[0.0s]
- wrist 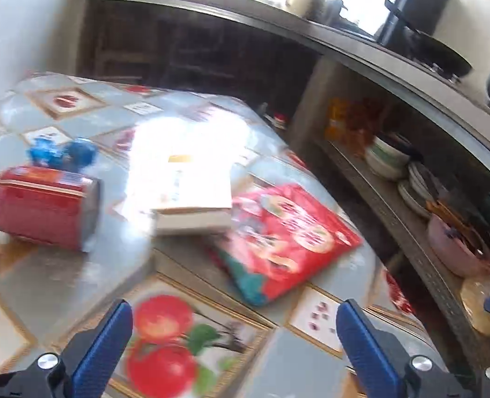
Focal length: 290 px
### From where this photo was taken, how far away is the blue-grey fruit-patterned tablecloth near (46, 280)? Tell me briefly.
182 millimetres or so.

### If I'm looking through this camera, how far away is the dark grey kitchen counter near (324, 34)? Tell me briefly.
Looks like 959 millimetres.

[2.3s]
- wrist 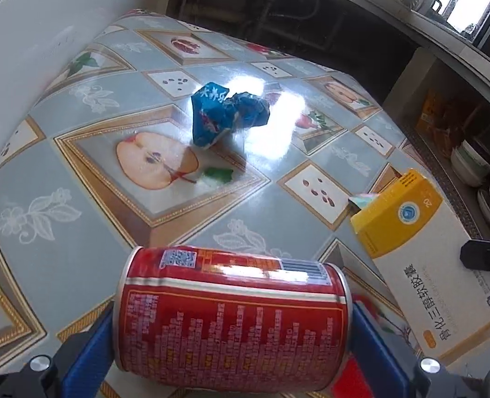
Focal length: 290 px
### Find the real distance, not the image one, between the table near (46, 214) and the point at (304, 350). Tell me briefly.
Just about 168 millimetres.

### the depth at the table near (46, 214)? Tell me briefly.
Close to 151 millimetres.

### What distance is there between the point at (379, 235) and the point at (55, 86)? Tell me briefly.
Looks like 336 millimetres.

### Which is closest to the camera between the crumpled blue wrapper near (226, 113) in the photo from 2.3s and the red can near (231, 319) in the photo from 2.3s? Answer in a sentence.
It's the red can.

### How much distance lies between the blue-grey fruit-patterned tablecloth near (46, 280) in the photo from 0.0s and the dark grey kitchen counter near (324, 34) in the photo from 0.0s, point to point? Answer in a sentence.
The distance is about 1159 millimetres.

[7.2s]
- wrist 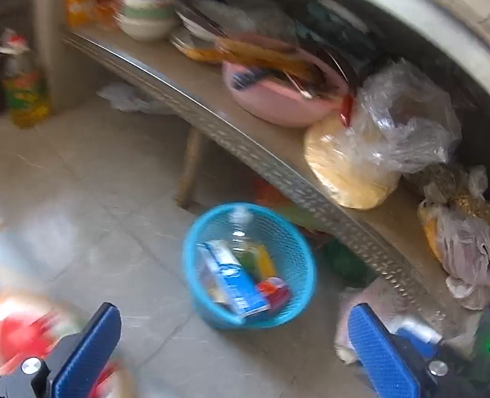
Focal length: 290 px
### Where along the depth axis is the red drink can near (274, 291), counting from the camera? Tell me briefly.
About 512 millimetres from the camera.

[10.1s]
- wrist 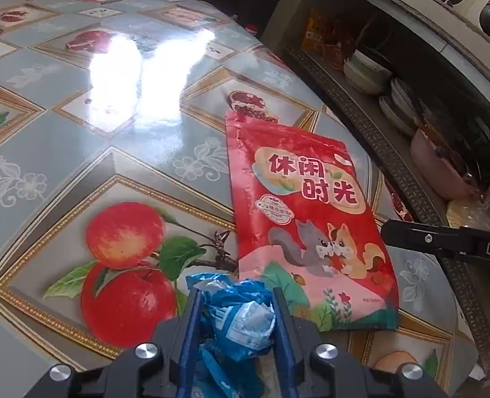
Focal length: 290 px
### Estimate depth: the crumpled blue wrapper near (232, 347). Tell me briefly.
Looks like 89 millimetres.

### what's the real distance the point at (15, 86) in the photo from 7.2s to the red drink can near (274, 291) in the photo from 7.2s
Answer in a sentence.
It's about 980 millimetres.

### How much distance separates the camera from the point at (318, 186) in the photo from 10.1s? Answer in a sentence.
I'd estimate 232 millimetres.

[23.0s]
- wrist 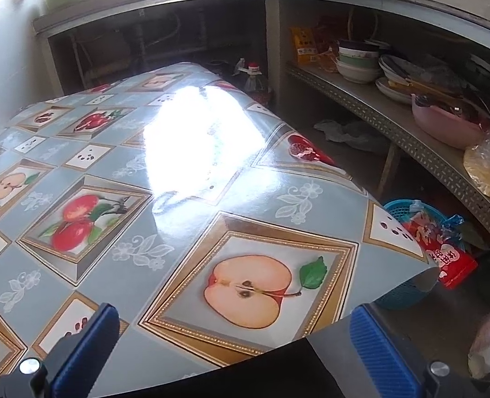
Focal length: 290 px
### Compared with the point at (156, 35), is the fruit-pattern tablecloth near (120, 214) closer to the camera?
yes

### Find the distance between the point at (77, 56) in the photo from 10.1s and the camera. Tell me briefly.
244 millimetres from the camera.

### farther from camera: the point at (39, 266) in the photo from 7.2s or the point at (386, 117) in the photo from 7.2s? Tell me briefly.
The point at (39, 266) in the photo from 7.2s, by depth.

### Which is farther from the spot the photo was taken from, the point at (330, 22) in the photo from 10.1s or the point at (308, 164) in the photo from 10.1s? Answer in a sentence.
The point at (330, 22) in the photo from 10.1s is further away.

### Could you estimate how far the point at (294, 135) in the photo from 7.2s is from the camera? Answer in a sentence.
The camera is 521 millimetres from the point at (294, 135) in the photo from 7.2s.

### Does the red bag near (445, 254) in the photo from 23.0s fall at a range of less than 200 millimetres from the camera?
no

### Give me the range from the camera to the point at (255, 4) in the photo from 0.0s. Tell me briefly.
953 millimetres or so.

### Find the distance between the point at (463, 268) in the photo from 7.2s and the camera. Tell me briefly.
Depth: 396 millimetres.

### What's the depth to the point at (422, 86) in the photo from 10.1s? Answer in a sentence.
The depth is 959 millimetres.

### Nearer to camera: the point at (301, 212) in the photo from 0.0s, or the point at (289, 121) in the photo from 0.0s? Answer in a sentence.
It looks like the point at (301, 212) in the photo from 0.0s is nearer.

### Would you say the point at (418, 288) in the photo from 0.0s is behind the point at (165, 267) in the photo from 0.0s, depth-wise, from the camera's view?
yes

